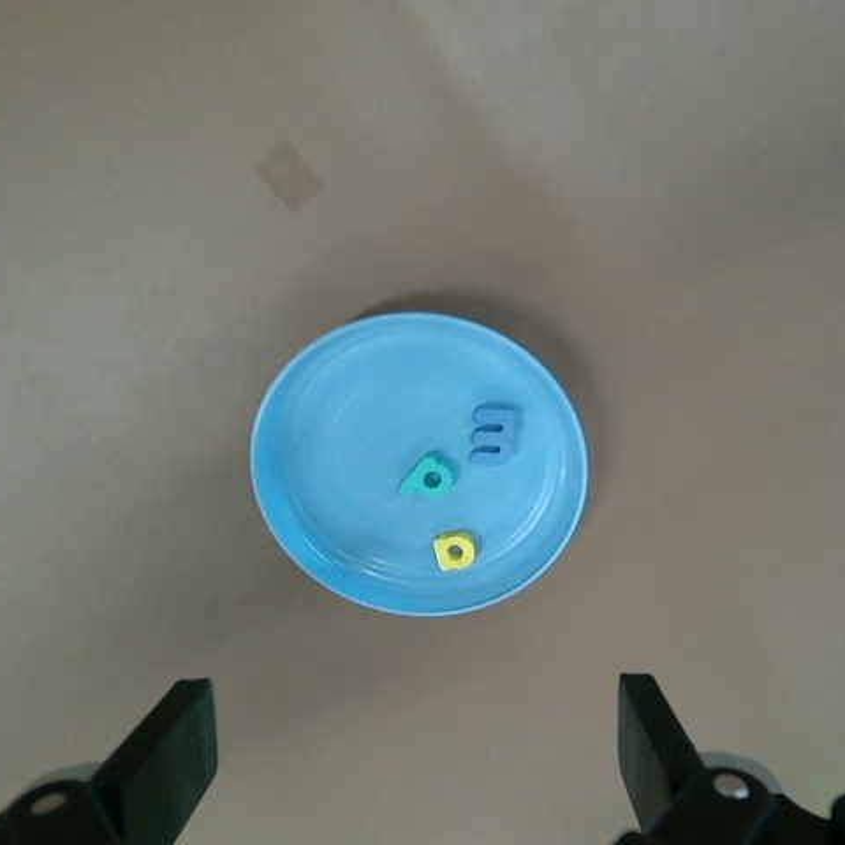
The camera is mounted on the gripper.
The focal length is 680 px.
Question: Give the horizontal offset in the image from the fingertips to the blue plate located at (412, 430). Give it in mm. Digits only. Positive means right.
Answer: -20

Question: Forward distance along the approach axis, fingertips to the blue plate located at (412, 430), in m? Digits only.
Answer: 0.251

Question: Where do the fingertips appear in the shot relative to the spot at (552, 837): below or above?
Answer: above

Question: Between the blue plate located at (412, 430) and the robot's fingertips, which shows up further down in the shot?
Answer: the robot's fingertips

